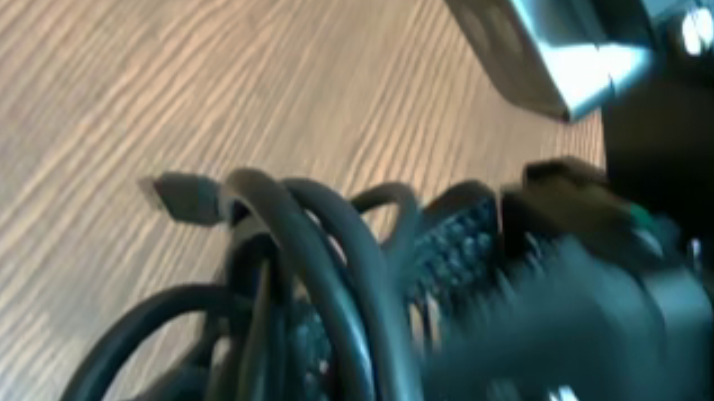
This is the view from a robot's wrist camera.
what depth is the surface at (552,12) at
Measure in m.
roughly 0.120 m

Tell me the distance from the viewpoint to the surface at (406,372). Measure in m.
roughly 0.088 m

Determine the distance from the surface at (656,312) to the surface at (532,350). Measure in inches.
roughly 0.8 in

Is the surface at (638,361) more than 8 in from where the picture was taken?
no

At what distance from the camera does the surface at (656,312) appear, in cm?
roughly 10.8 cm

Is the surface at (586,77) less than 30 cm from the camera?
yes

